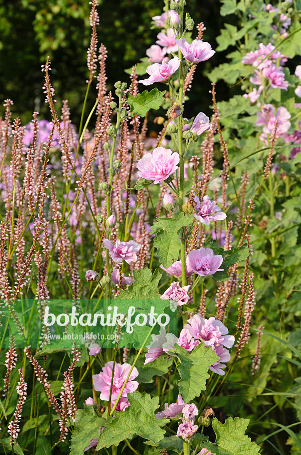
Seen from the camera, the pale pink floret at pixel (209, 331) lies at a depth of 95.9 cm.
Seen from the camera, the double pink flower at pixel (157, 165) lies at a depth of 95.3 cm.
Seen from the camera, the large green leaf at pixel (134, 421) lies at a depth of 94.7 cm.
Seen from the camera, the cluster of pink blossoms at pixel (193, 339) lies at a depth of 97.7 cm.
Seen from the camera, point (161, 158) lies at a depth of 96.3 cm.
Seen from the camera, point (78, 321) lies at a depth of 117.3 cm.
